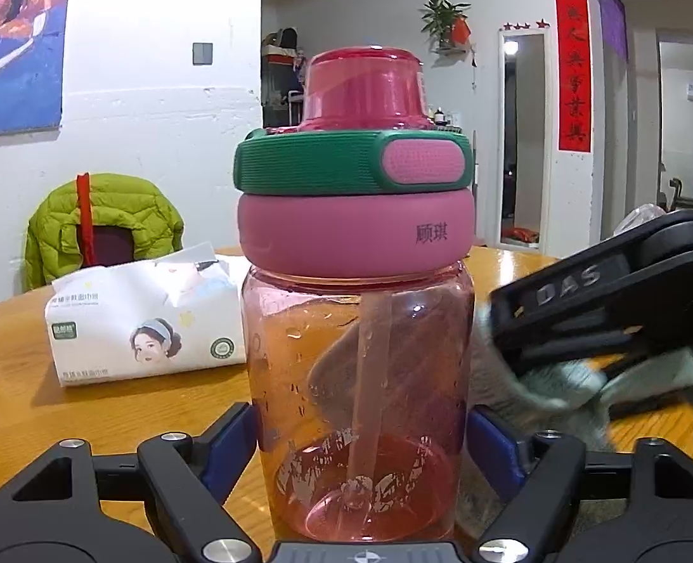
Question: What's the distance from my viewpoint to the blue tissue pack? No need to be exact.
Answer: no blue tissue pack in view

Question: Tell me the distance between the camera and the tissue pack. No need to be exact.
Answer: 0.32 m

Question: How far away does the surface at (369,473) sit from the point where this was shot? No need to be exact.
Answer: 0.12 m

